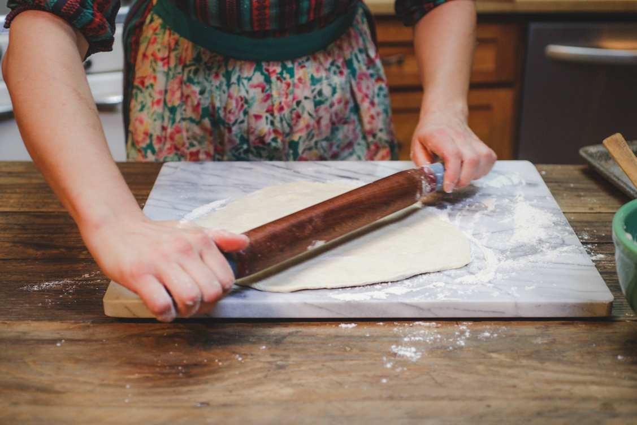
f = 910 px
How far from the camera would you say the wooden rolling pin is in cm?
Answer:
approximately 89.5 centimetres
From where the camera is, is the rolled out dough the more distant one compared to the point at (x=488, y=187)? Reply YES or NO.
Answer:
NO
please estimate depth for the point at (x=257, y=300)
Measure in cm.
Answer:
approximately 82.7 centimetres
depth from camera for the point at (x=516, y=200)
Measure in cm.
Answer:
approximately 102.7 centimetres
